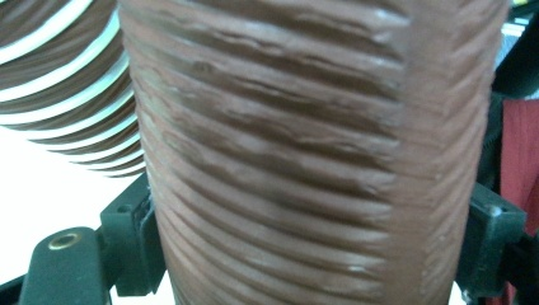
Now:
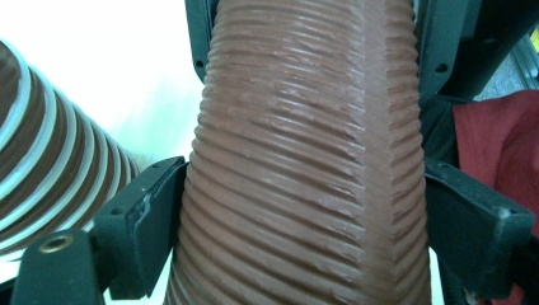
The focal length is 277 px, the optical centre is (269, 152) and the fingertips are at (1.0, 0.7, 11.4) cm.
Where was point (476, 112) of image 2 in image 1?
[529, 108]
